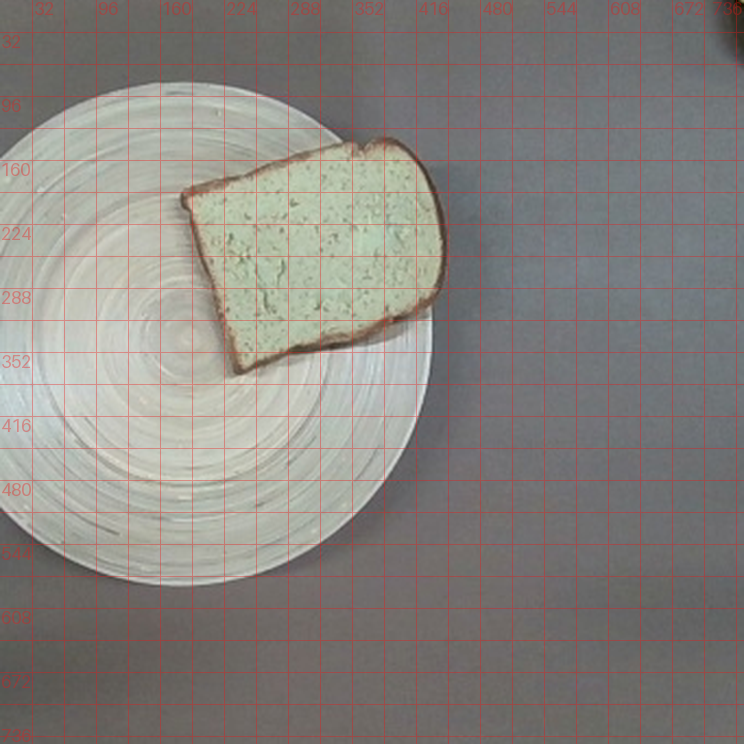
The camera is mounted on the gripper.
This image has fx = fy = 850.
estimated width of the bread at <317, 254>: 14.1cm
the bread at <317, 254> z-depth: 49.4cm
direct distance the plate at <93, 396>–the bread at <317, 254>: 16.8cm
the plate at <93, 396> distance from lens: 54.1cm
